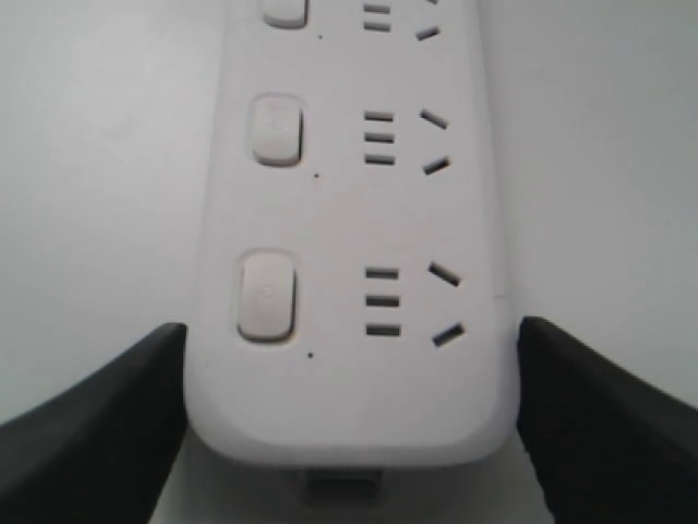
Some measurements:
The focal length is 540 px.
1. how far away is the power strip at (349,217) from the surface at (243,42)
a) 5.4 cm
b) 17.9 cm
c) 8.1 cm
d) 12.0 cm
a
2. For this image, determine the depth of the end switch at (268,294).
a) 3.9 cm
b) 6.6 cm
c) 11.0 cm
c
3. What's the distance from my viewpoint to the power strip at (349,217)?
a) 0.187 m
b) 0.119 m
b
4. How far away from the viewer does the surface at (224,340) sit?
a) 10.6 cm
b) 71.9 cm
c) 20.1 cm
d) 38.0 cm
a
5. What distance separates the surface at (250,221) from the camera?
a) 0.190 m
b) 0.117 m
b
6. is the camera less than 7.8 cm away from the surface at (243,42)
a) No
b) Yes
a
